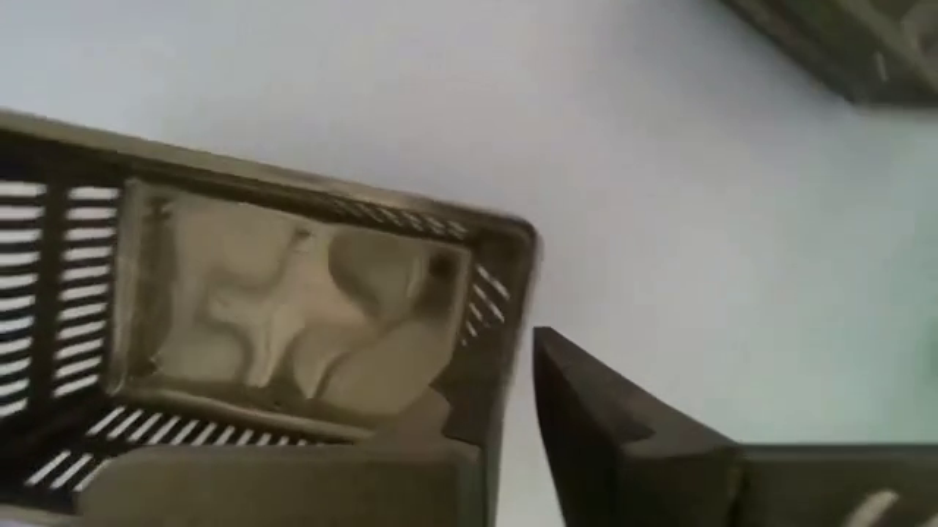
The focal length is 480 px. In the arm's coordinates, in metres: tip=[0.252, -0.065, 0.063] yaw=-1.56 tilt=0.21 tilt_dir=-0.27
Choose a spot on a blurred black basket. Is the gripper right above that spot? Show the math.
Blurred black basket: at (264, 322)
Going straight down, the gripper lands at: (487, 286)
Offset right in the picture ≈ -0.079 m
Offset up in the picture ≈ -0.008 m
Picture right, in the arm's axes = (cos(yaw), sin(yaw)) = (cos(-1.56), sin(-1.56)) = (0.011, -1.000)
Picture up, in the arm's axes = (-sin(yaw), cos(yaw)) = (1.000, 0.011)
Move = offset right × picture right + offset up × picture up = -0.079 × (0.011, -1.000) + (-0.008) × (1.000, 0.011) = (-0.009, 0.079) m
Target = tip + move = (0.252, -0.065) + (-0.009, 0.079) = (0.243, 0.014) m
Length of the move = √((-0.009)² + 0.079²) = 0.080 m
Lined up (within 0.02 m)? 0.080 ≥ 0.02, so no
